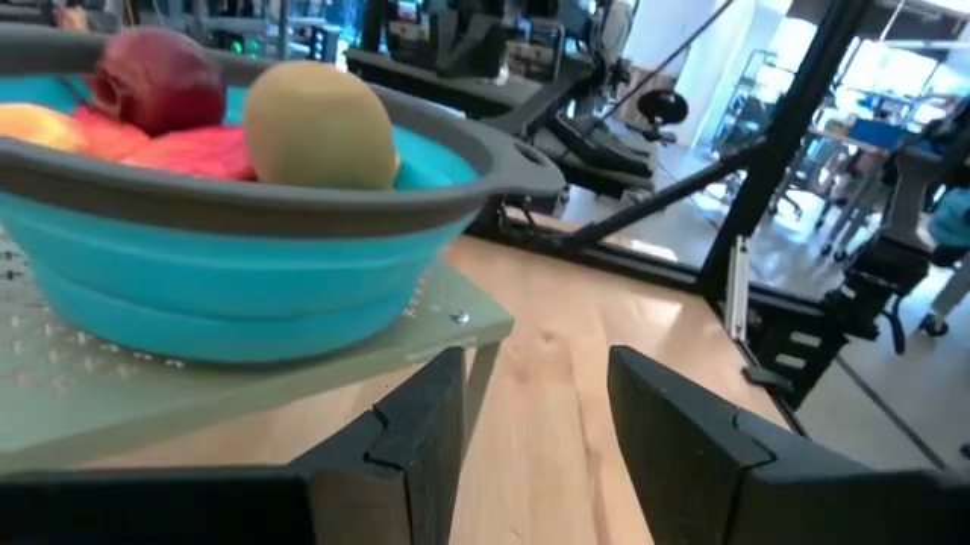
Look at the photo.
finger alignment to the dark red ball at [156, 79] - left 14.8cm / up 6.4cm
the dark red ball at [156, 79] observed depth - 20.2cm
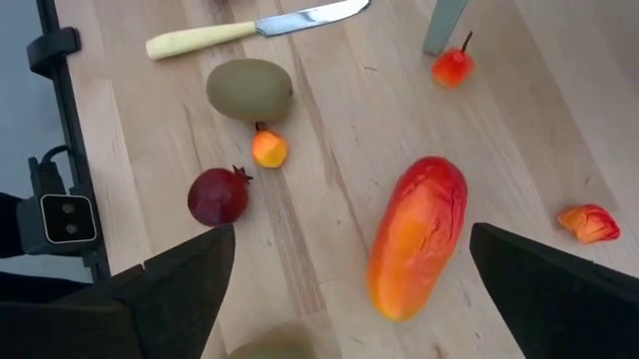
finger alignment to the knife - left 7.3cm / up 8.3cm
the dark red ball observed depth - 24.6cm
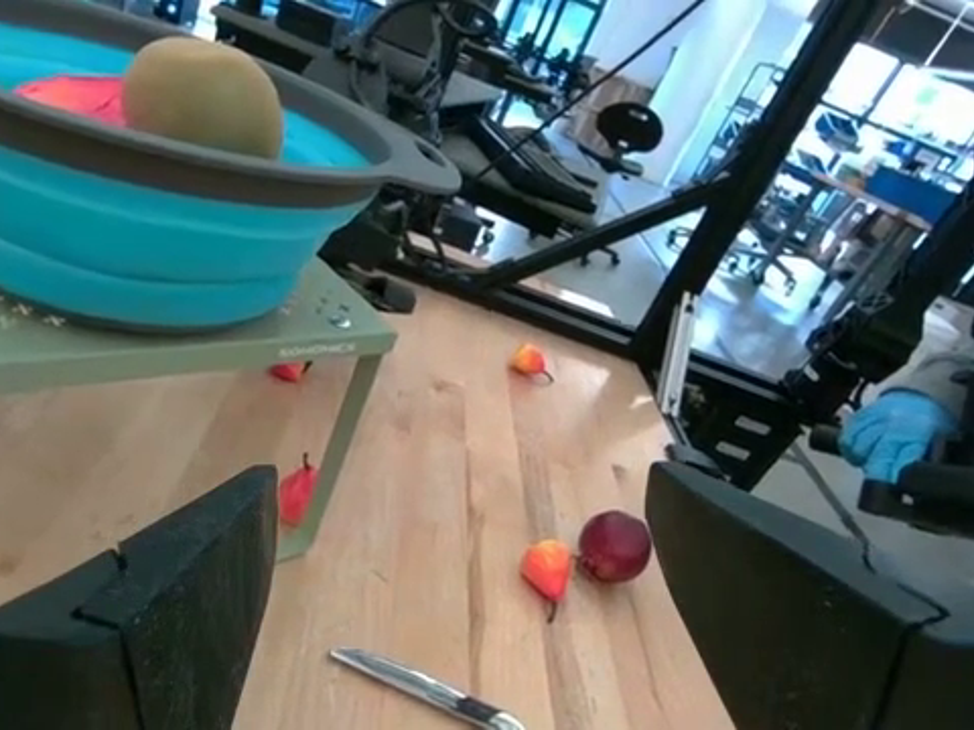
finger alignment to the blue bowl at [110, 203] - left 9.0cm / up 3.7cm
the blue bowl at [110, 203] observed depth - 18.0cm
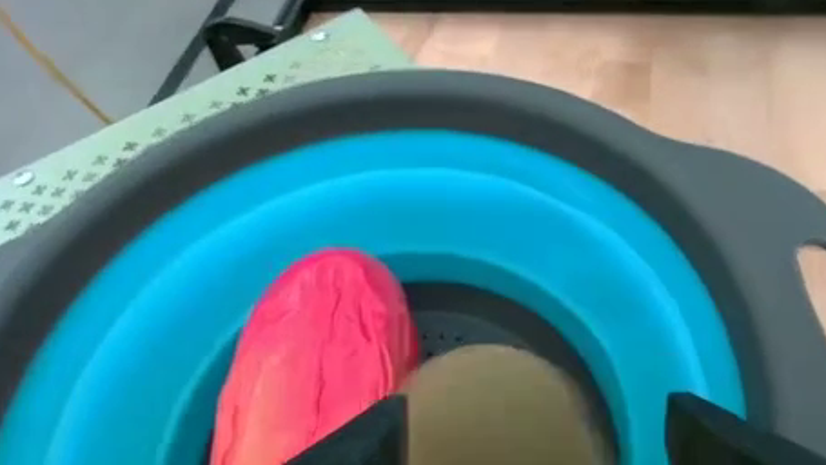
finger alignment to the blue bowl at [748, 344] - right 4.7cm / up 0.6cm
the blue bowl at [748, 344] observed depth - 12.6cm
